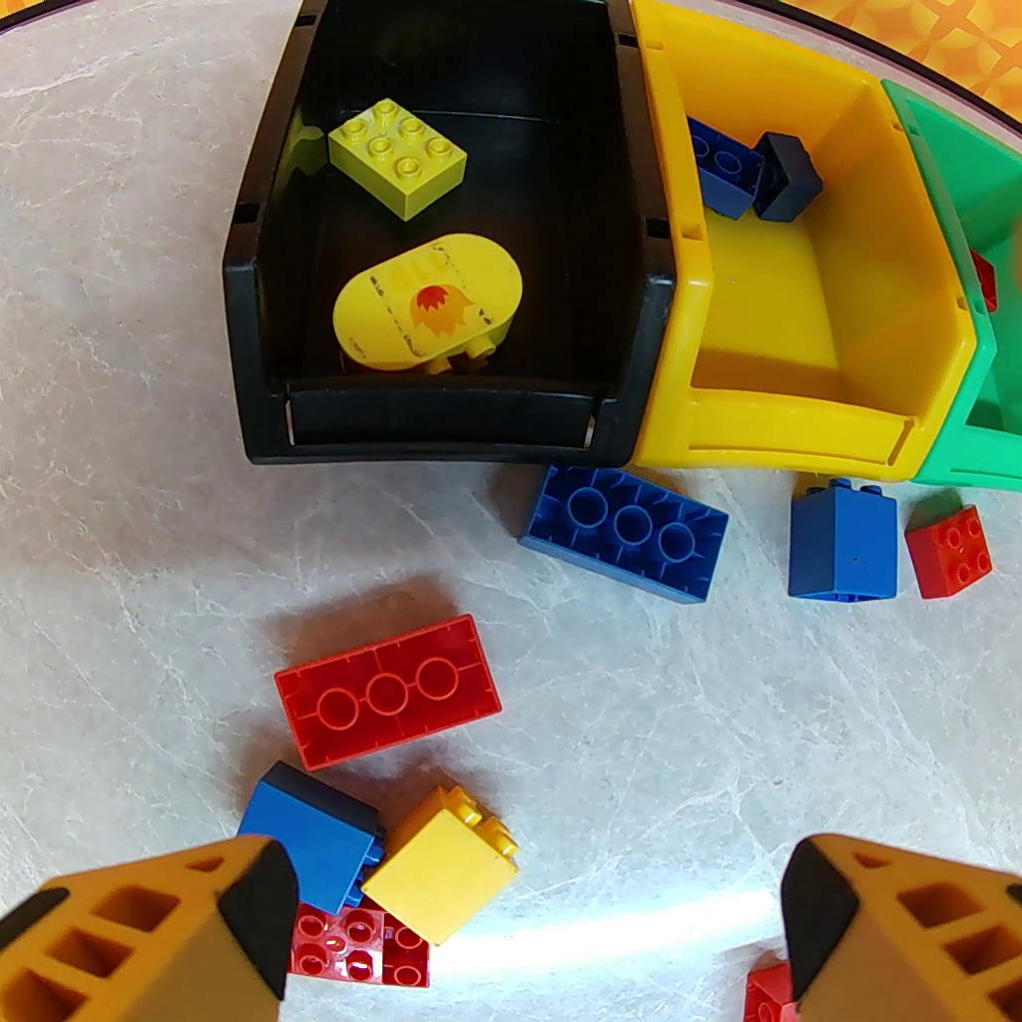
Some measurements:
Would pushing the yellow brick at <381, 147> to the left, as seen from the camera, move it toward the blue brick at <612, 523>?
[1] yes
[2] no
2
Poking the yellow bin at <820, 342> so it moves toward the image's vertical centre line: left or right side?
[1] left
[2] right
2
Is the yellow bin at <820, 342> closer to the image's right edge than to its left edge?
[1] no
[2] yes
2
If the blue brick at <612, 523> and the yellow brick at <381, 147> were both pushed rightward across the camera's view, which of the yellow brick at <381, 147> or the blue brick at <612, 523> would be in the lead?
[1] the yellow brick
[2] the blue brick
2
